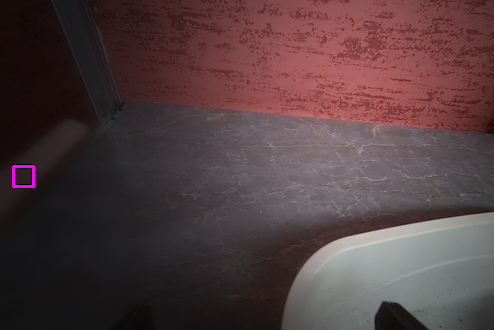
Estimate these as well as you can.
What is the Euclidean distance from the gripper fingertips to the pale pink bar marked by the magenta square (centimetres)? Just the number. 30.5
